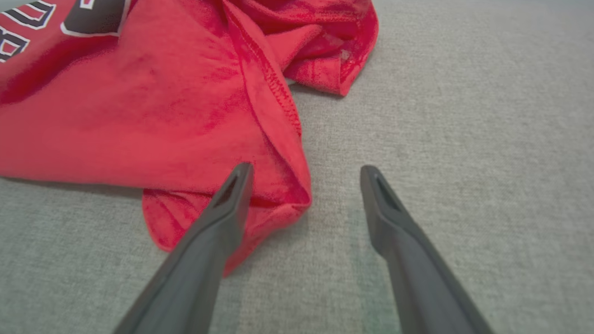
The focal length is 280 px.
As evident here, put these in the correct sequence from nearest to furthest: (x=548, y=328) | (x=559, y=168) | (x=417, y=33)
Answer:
1. (x=548, y=328)
2. (x=559, y=168)
3. (x=417, y=33)

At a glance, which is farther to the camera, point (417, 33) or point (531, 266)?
point (417, 33)

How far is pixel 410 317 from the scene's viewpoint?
66mm

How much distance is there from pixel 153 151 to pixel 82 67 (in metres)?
0.083

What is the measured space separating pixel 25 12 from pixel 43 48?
74mm

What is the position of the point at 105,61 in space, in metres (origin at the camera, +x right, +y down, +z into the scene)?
(-0.113, -0.062, 0.161)

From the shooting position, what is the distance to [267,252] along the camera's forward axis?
11.4 cm

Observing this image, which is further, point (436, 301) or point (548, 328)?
point (548, 328)

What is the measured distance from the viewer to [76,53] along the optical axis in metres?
0.163

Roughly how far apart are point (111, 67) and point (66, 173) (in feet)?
0.213

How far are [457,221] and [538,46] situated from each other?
0.193 metres

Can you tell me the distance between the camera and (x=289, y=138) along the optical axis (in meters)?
0.119

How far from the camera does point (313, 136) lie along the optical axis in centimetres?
14.8

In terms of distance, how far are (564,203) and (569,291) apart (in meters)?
0.041

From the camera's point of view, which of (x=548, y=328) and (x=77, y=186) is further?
(x=77, y=186)

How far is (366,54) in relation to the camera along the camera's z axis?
0.575 feet

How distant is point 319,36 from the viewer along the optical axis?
160 mm

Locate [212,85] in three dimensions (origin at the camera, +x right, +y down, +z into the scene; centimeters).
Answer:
(-4.4, -4.2, 14.2)

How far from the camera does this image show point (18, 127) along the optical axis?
154mm

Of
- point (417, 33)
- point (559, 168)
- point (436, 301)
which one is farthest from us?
point (417, 33)

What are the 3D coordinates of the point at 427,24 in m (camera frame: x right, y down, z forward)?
(0.113, -0.124, 0.227)

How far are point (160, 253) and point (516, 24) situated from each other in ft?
1.053

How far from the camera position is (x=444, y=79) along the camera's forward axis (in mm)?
173
